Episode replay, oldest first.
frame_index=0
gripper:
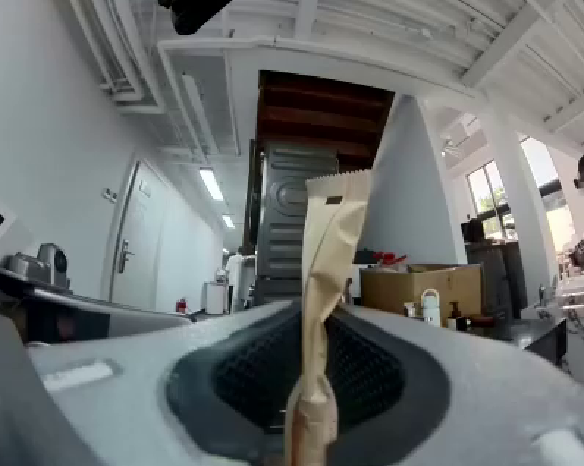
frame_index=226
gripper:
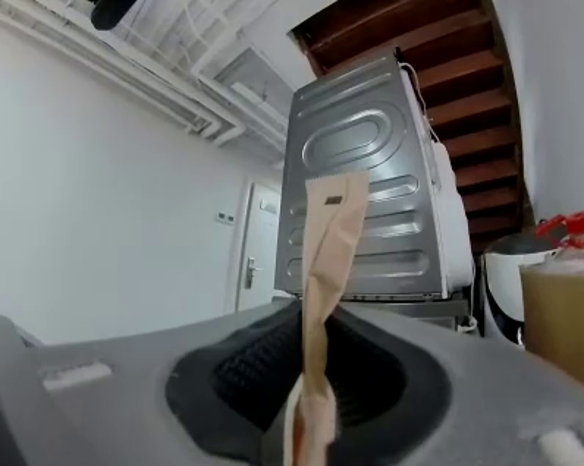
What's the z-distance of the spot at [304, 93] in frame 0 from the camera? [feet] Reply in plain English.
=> I'd say 5.6 ft.
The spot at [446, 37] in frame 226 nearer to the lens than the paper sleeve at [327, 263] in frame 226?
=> Nope.
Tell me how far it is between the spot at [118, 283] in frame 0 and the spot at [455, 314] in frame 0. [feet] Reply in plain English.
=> ~9.1 ft
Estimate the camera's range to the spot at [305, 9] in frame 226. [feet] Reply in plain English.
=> 3.0 ft.
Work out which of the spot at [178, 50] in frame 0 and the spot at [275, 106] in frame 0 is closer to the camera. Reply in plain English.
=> I'd say the spot at [178, 50] in frame 0.
